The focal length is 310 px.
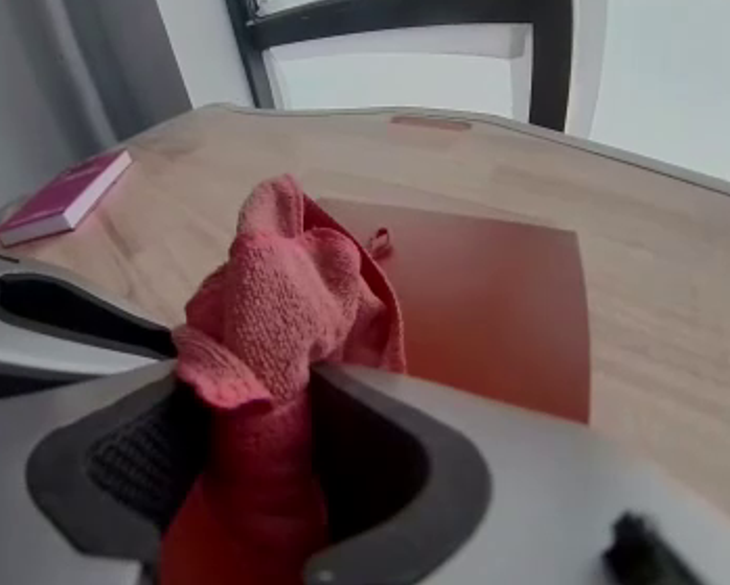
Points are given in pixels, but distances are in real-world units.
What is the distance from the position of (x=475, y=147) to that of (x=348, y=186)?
16.0 centimetres

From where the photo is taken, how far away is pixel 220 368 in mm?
81

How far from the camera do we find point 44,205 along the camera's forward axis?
0.288 metres

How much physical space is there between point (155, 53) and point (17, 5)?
113.6cm

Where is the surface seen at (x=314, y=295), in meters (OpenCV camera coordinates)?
(-0.015, 0.001, 0.099)

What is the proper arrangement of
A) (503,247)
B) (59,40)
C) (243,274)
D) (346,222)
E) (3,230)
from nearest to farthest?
1. (243,274)
2. (503,247)
3. (346,222)
4. (3,230)
5. (59,40)

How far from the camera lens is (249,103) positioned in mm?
949

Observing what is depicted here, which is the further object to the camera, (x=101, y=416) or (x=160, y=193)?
(x=160, y=193)

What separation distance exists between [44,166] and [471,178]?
6.594ft

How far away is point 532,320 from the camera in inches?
5.95

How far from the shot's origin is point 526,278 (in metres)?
0.167

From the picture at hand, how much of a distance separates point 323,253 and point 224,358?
0.154 ft

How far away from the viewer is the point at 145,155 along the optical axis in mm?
461

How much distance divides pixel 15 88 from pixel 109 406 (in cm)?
201.6

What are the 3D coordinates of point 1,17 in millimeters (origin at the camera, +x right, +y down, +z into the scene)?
(-1687, -1268, 444)

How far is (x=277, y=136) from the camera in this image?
1.409 ft

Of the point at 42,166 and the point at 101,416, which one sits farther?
the point at 42,166

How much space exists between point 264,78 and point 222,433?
118.7 centimetres

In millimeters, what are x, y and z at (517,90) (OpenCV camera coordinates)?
(365, -409, 613)

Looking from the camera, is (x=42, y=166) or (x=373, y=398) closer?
(x=373, y=398)

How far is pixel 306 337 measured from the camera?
0.093 m

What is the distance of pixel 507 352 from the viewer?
14.3 cm

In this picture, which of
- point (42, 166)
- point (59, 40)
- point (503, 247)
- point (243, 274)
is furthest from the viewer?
point (42, 166)
